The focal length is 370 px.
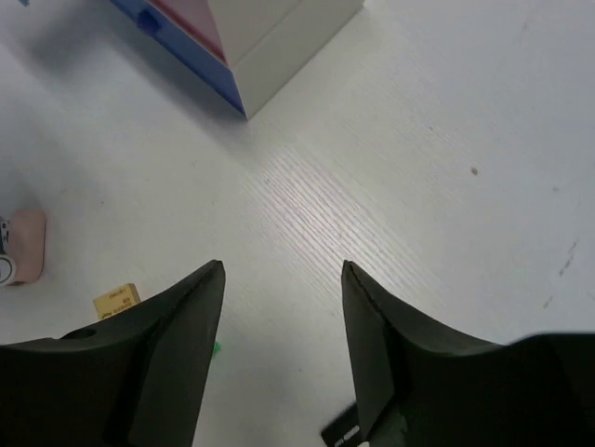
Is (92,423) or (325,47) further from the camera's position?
(325,47)

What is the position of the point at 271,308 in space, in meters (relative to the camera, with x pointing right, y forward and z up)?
(-0.022, 0.308, -0.067)

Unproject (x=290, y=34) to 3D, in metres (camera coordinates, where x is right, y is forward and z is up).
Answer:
(-0.006, 0.294, 0.158)

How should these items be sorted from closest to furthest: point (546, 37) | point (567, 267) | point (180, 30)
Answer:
1. point (180, 30)
2. point (567, 267)
3. point (546, 37)

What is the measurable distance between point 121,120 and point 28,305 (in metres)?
0.184

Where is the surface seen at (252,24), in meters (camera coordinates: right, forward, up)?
(-0.031, 0.248, 0.140)

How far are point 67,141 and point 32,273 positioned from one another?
125 millimetres

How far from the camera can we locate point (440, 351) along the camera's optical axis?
61mm

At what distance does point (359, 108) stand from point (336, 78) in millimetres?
38

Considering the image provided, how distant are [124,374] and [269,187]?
26.9 centimetres

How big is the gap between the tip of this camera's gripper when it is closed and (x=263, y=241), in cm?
17.1

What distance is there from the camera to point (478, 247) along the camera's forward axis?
0.314m

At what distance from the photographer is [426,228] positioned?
31.8cm

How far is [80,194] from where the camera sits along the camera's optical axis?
12.97 inches

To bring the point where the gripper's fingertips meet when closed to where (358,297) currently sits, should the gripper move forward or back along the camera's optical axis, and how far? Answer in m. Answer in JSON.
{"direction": "back", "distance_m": 0.033}

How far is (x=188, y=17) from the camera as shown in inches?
9.42

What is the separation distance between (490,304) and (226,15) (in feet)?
0.971

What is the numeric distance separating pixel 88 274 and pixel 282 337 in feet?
0.583

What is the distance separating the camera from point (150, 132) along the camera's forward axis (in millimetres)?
339

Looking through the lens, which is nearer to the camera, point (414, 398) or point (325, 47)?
point (414, 398)

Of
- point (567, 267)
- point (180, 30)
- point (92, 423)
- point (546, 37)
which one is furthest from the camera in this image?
point (546, 37)

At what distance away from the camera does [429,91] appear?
34.2 centimetres

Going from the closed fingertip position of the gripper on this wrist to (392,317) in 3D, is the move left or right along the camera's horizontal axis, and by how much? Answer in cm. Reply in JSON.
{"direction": "right", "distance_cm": 3.0}

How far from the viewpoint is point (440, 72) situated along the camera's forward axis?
1.132ft

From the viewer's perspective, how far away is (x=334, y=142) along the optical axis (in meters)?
0.334

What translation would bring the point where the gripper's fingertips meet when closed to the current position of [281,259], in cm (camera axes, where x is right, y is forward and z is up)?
(-0.8, 16.6, -0.9)

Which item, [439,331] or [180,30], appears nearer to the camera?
[439,331]
